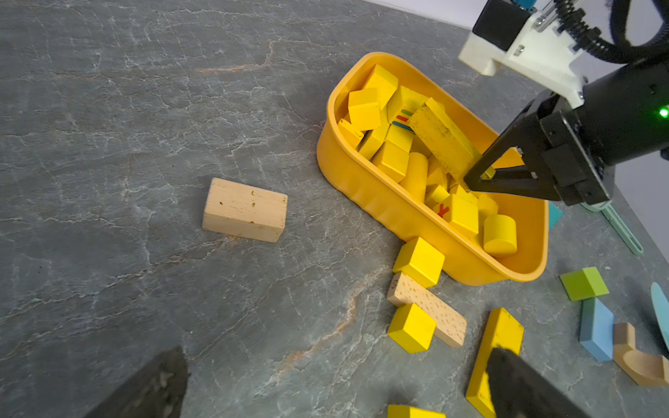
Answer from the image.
depth check: point 649,235 beyond the orange tub at 360,183? True or false? True.
Need the closer of point 346,164 and point 71,333 to the camera. Point 71,333.
Give the 3D distance separating the orange tub at 360,183 and point 250,162. Measure in inches. Roughly 4 inches.
Which is farther from the spot the photo was taken from, point 436,143 or point 198,386? Point 436,143.
Give the 3D distance separating point 198,386 and point 97,48. Measure in inches. Roughly 11 inches.
